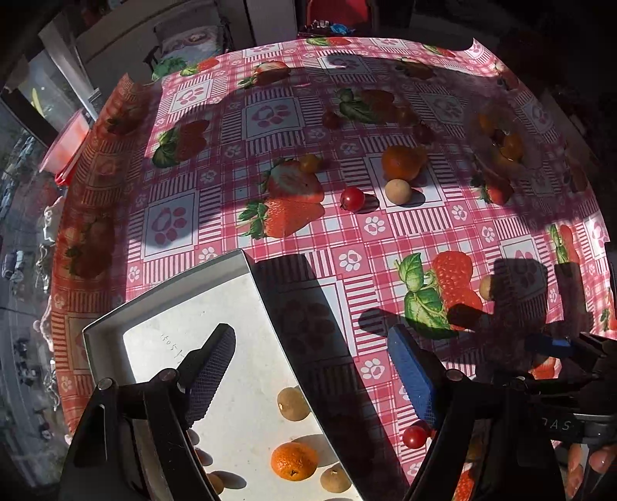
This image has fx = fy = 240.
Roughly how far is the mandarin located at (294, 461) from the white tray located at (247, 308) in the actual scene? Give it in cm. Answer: Close to 13.0 cm.
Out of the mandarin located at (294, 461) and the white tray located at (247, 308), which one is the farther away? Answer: The white tray, I'd say.
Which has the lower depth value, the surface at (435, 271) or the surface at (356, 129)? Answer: The surface at (435, 271) is nearer.
